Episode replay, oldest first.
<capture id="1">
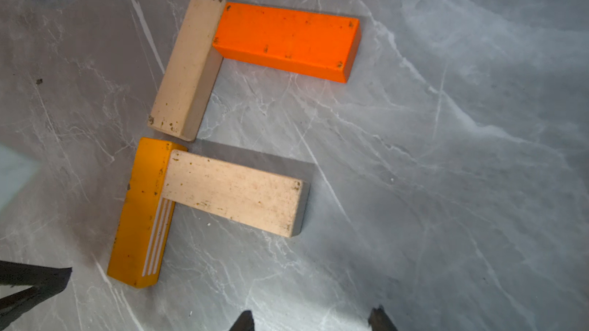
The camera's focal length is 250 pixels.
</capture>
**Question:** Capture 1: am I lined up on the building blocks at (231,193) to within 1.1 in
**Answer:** no

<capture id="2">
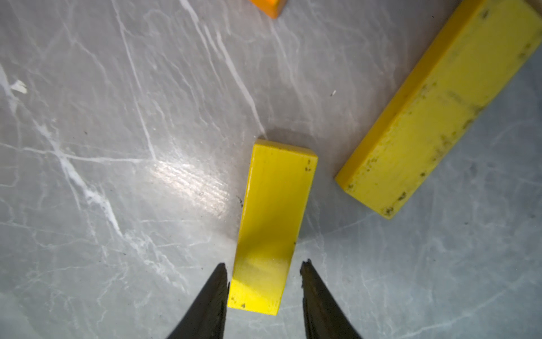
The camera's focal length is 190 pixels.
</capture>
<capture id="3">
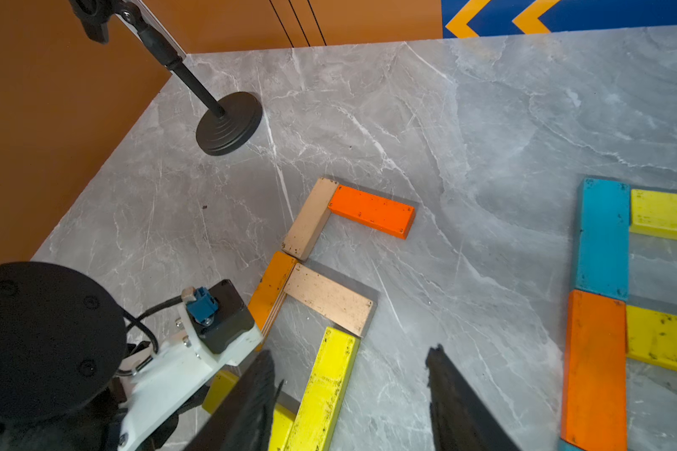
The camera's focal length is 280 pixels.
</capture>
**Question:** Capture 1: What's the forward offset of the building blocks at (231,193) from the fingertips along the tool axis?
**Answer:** 2.3 in

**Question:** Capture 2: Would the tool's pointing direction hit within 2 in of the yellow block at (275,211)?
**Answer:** yes

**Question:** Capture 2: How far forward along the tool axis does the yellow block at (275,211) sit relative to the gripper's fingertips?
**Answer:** 0.4 in

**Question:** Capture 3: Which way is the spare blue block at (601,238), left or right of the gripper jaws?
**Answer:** right

